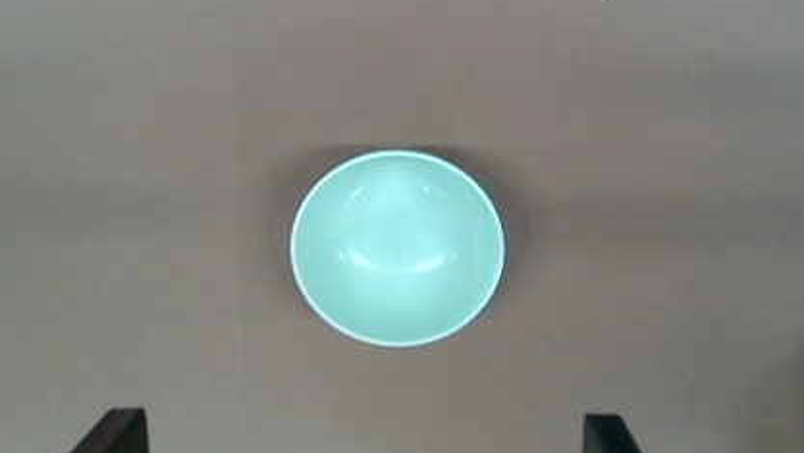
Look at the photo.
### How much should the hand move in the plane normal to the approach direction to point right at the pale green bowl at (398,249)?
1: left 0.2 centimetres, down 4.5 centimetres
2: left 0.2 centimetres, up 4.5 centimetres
1

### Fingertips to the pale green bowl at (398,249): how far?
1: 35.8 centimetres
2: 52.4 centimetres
1

